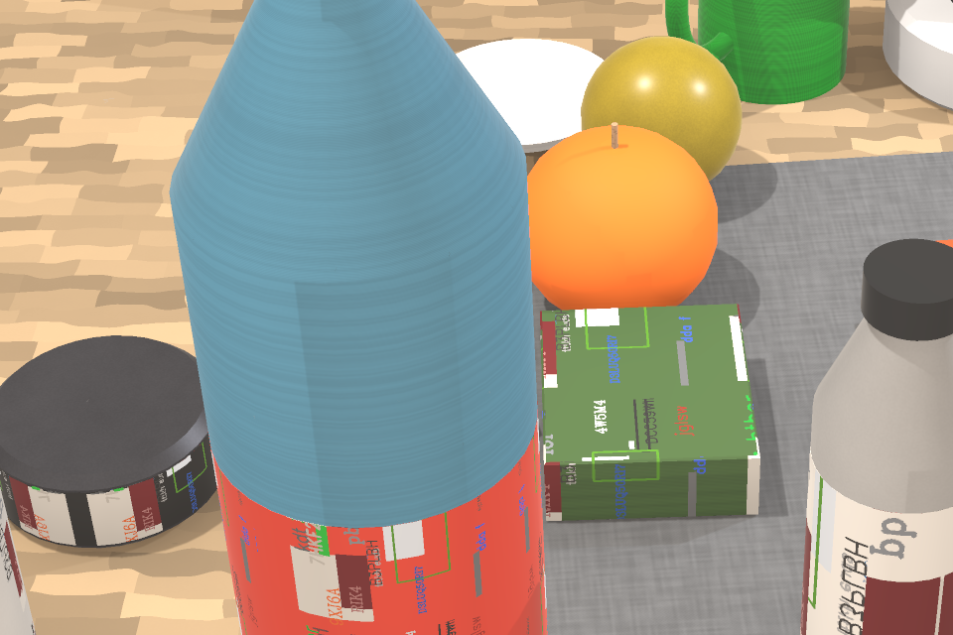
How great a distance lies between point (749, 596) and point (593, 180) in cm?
17.2

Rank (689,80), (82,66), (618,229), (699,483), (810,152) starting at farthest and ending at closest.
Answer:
(82,66)
(810,152)
(689,80)
(618,229)
(699,483)

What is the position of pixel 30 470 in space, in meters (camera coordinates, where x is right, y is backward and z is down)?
(-0.154, -0.774, 0.053)

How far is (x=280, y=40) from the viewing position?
1.670 feet

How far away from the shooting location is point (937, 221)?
3.005 feet

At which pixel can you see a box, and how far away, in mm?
(647, 414), 787 mm

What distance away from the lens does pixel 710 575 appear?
76.2cm

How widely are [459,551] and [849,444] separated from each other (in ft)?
0.417

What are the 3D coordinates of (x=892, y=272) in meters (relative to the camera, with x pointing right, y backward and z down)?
(0.115, -0.619, -0.012)

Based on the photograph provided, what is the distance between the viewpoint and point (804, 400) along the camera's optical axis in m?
0.832

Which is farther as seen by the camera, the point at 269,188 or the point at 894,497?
the point at 894,497

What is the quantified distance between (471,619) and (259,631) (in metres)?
0.060

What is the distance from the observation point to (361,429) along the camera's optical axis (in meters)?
0.543

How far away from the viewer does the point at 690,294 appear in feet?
2.907

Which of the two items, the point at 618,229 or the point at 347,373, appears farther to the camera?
the point at 618,229

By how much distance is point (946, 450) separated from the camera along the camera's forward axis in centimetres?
62.8

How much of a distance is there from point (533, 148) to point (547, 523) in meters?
0.221

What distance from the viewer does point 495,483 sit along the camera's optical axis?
0.573 metres
